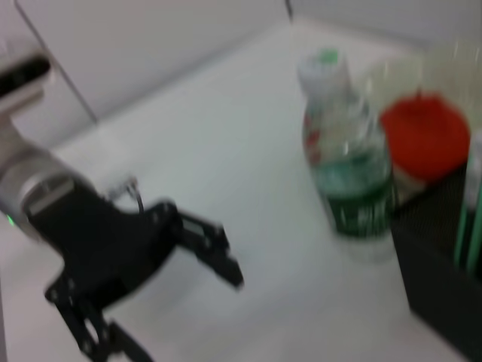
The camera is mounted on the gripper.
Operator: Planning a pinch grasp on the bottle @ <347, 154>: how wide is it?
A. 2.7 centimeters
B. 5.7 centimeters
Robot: B. 5.7 centimeters
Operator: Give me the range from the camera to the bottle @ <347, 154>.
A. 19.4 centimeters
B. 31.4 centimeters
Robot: B. 31.4 centimeters
